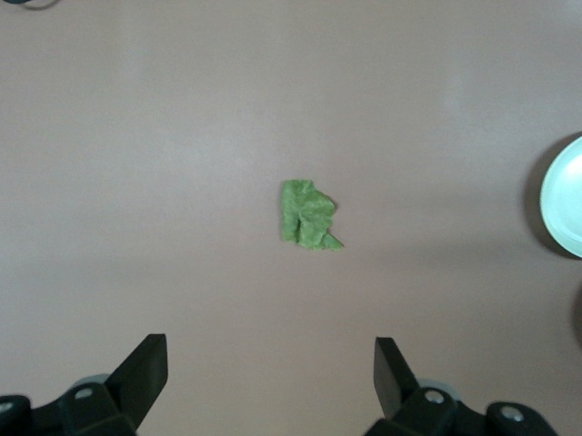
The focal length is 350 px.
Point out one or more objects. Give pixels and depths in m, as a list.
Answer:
- lettuce [309,215]: 0.562 m

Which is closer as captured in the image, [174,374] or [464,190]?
[464,190]

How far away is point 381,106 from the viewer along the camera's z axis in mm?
548

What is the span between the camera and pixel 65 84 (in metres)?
0.599

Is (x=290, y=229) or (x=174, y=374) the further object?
(x=174, y=374)

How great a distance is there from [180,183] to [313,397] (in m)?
0.440

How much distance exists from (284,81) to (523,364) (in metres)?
0.604

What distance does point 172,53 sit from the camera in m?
0.573

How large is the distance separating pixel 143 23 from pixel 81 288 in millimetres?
476

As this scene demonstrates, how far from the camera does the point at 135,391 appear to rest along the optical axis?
12.3 centimetres

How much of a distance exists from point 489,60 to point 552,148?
16.4 cm

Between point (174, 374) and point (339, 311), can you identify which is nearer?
point (339, 311)

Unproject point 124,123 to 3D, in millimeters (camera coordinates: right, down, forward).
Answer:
(-289, -167, 596)

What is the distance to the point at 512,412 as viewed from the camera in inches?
3.73

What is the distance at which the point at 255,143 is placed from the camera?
1.890ft

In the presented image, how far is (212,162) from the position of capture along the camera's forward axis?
58.7 cm

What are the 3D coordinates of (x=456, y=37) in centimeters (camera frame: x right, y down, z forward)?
(24.5, -27.7, 52.5)

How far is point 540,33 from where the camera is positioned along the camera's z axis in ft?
1.680
